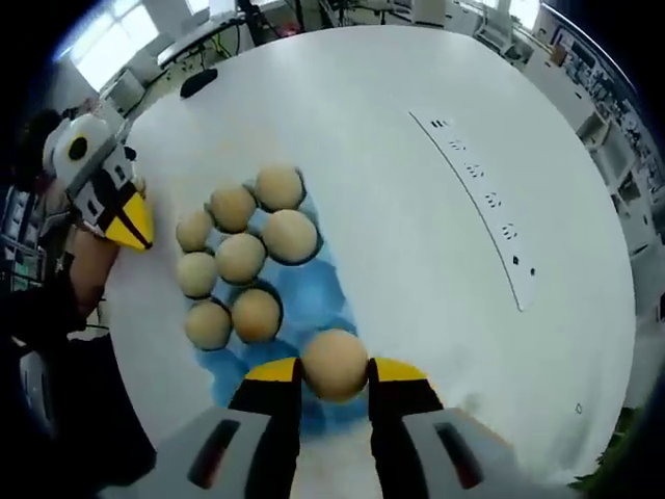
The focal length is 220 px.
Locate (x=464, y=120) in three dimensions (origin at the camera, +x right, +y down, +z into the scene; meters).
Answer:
(0.169, -0.179, 0.208)

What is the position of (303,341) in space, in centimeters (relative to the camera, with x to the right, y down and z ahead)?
(-2.1, 5.5, 13.5)

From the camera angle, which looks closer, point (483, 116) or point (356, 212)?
point (356, 212)

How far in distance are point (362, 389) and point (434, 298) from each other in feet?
0.299

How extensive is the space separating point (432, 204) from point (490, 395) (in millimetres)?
179

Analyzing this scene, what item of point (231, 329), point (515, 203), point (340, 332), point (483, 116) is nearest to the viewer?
point (340, 332)

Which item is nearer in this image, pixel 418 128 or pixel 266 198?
pixel 266 198

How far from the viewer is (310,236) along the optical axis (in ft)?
0.483

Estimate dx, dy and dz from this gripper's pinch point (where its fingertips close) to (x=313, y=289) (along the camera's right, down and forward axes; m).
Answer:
(-0.026, -0.034, 0.016)

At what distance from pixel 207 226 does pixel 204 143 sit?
0.150 meters

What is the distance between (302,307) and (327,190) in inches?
4.09

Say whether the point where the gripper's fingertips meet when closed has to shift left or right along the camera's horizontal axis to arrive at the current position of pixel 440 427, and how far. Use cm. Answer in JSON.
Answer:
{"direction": "right", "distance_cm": 2.0}

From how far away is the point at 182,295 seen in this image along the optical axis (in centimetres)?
17.4

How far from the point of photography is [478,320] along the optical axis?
14.2 centimetres

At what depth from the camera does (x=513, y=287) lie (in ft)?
0.507

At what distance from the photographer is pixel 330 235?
176 mm

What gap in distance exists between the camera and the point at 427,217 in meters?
0.174

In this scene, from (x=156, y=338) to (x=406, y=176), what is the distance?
1.008 ft

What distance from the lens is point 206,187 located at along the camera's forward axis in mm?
201

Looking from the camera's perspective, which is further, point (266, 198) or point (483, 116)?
point (483, 116)

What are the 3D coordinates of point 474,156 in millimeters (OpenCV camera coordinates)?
(157, -114, 193)

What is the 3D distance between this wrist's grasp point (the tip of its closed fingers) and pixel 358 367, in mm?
28

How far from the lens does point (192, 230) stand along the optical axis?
0.154 metres

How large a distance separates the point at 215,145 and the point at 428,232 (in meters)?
0.260

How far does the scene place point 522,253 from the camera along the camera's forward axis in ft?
0.538

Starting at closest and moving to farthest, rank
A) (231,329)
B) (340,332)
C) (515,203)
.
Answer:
(340,332)
(231,329)
(515,203)

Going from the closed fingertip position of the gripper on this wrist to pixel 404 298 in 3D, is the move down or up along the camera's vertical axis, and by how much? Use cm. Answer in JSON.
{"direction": "up", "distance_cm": 2.4}
